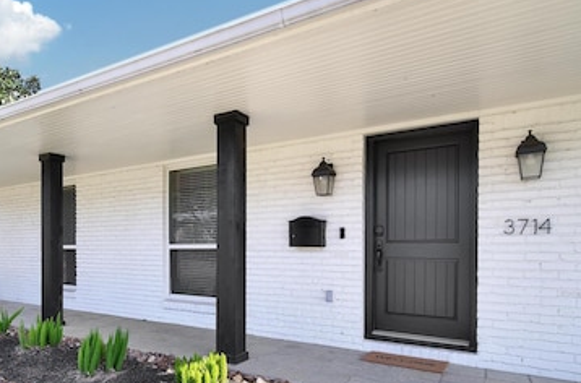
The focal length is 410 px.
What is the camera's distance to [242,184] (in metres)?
3.72

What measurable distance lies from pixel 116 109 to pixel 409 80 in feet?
8.02

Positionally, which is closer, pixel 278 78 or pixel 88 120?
pixel 278 78

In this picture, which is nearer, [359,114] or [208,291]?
[359,114]

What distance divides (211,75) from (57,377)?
2707 millimetres

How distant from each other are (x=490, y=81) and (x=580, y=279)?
69.1 inches

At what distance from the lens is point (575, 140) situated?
3.70 m

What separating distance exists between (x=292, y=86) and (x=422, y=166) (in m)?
1.78

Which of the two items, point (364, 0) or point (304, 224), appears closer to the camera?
point (364, 0)

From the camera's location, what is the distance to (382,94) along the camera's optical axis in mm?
3602

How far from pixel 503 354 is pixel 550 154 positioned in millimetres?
1751

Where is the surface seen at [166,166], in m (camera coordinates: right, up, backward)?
(-1.77, 0.33, -5.71)

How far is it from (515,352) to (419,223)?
1.42 meters

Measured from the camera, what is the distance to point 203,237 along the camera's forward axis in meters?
5.38

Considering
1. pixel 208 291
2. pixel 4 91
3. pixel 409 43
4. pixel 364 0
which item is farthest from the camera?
pixel 4 91

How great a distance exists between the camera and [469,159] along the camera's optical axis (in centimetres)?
417

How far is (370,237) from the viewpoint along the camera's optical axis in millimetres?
4414

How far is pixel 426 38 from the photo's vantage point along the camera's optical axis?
2.66 meters

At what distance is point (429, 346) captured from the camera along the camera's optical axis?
3.98 meters

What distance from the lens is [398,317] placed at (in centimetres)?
429

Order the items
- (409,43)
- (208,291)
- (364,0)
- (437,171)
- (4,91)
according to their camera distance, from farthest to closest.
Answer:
1. (4,91)
2. (208,291)
3. (437,171)
4. (409,43)
5. (364,0)

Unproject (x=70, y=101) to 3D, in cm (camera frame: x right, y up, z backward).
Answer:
(-185, 74, -337)

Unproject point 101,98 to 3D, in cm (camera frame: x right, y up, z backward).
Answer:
(-157, 75, -334)
